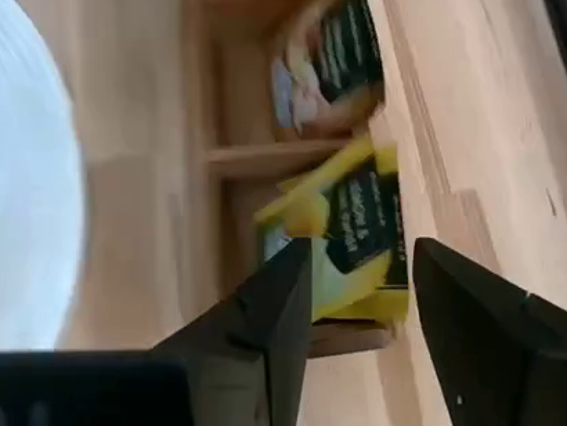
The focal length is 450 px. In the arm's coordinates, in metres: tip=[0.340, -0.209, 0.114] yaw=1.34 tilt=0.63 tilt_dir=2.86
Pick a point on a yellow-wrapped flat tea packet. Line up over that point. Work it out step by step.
Yellow-wrapped flat tea packet: pixel (353, 227)
Spot straight below the gripper: (350, 270)
Offset right in the image ~ 0.001 m
Offset up in the image ~ 0.017 m
Image right, in the arm's axes = (cos(yaw), sin(yaw)) = (cos(1.34), sin(1.34)) = (0.229, 0.973)
Image up, in the arm's axes = (-sin(yaw), cos(yaw)) = (-0.973, 0.229)
Move = offset right * image right + offset up * image up = 0.001 * (0.229, 0.973) + 0.017 * (-0.973, 0.229) = (-0.016, 0.005) m
Goal = tip + move = (0.340, -0.209) + (-0.016, 0.005) = (0.324, -0.204) m
Length of the move = sqrt((-0.016)**2 + 0.005**2) = 0.017 m
Lined up already (within 0.02 m)? 0.017 < 0.02, so yes
